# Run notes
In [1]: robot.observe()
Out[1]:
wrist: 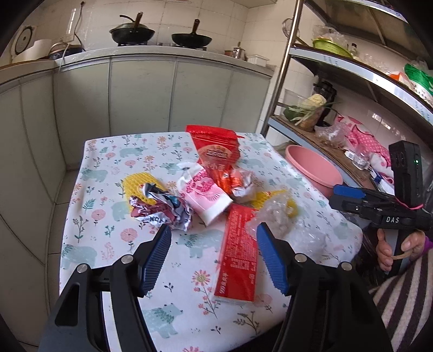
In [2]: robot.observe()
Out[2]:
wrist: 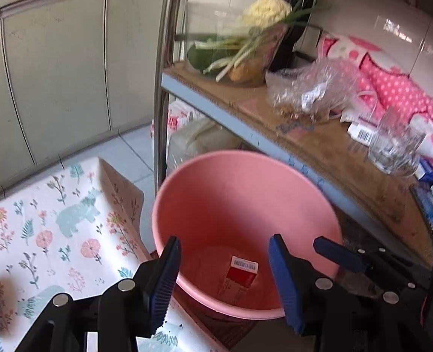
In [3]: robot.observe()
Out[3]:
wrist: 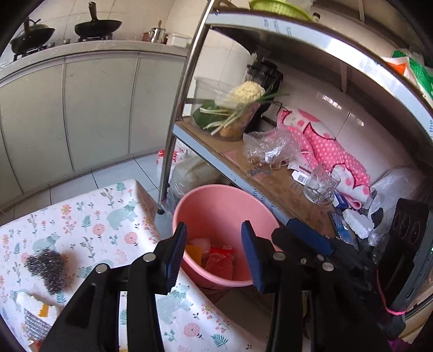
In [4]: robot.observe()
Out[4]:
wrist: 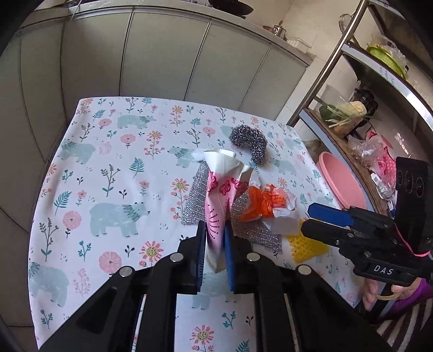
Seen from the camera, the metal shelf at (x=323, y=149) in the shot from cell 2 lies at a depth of 32 centimeters.
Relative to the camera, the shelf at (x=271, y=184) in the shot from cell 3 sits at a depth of 39 centimeters.
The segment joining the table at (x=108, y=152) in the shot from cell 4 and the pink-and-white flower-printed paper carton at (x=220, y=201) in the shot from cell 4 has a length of 17 centimeters.
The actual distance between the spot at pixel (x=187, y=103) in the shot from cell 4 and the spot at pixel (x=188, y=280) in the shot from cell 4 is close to 31 centimeters.
